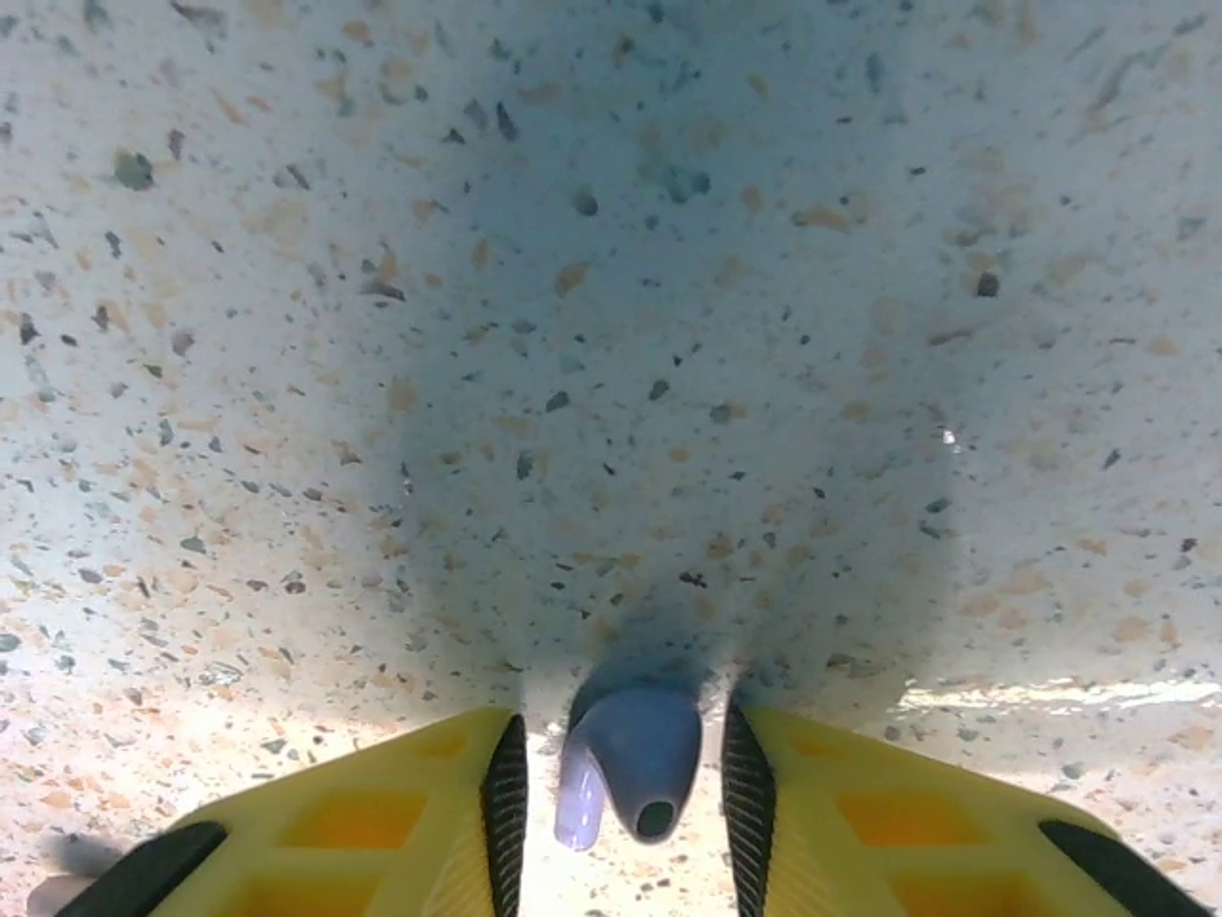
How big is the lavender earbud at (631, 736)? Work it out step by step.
True span ≈ 1.6 cm
Opposite edges: (624, 828), (636, 683)
Span in the image = √((636 - 624)² + (828 - 683)²) = 145 px
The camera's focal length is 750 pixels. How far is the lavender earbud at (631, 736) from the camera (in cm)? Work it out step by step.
Distance = focal length × true span / span in the image = 750 × 1.6 / 145 = 8.3 cm
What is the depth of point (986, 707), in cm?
8.6
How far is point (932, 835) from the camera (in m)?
0.067
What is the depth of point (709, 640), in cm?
8.5
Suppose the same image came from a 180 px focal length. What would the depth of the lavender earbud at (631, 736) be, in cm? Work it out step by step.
Distance = focal length × true span / span in the image = 180 × 1.6 / 145 = 2.0 cm
